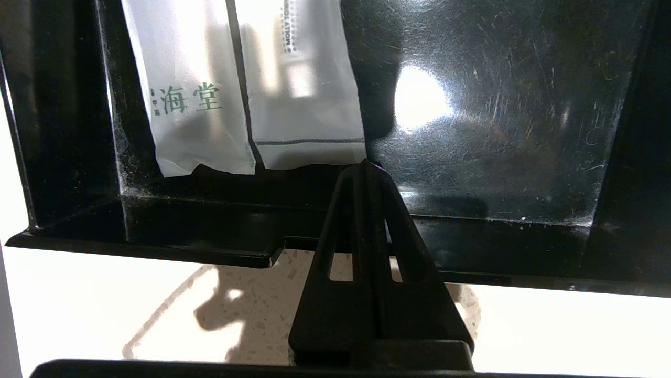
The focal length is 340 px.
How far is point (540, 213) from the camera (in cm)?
14.5
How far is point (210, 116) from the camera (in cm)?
13.2
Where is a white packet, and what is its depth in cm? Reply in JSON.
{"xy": [301, 84], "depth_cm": 12.6}
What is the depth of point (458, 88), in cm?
13.7
